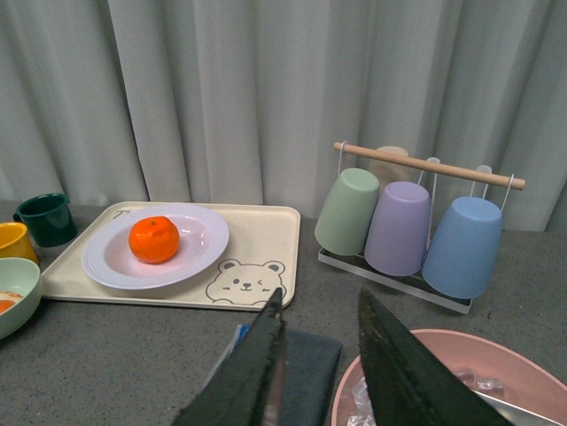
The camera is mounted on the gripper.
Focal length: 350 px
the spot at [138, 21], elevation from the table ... 34.0 cm
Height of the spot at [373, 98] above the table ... 22.0 cm
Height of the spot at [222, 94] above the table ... 23.5 cm
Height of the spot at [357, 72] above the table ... 26.6 cm
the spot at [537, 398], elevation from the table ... 8.0 cm
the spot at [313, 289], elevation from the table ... 0.0 cm
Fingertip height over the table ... 28.4 cm
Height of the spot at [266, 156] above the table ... 11.5 cm
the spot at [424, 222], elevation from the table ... 12.9 cm
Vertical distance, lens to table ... 35.4 cm
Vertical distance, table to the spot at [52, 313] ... 0.0 cm
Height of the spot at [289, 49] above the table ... 29.8 cm
